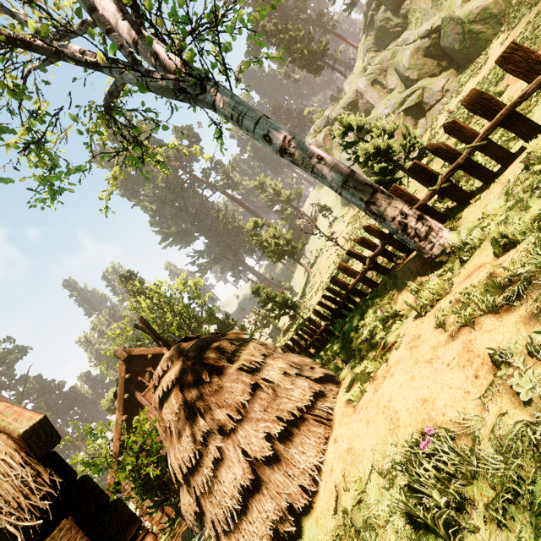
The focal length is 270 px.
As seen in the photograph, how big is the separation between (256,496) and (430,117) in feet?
81.3

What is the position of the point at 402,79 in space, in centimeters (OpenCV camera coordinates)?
(1116, -1608, 2281)

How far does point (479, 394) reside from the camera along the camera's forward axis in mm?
2176

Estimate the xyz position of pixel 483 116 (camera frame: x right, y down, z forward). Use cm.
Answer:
(349, -253, 444)

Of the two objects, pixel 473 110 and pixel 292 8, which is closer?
pixel 473 110

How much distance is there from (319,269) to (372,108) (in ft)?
62.5

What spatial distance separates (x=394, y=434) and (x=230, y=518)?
2.55 metres

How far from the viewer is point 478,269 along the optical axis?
11.3 ft

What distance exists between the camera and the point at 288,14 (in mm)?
47562

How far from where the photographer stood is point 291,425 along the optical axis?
4012mm

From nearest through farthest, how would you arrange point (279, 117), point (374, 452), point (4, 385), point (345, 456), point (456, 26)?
point (374, 452) < point (345, 456) < point (456, 26) < point (4, 385) < point (279, 117)

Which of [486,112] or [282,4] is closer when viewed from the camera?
[486,112]

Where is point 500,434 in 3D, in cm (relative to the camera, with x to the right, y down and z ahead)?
(160, 113, 187)

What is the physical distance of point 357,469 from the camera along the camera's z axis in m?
3.00

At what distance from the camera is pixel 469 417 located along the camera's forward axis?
211 centimetres

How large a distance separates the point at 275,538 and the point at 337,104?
143 feet

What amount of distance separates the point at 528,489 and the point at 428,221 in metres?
4.38

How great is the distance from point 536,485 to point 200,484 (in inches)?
153

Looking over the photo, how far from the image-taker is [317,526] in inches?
129

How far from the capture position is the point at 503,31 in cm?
1566

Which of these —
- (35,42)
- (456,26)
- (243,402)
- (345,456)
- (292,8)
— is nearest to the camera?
(345,456)

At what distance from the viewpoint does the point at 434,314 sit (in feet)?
10.6

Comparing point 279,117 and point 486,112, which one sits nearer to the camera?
point 486,112
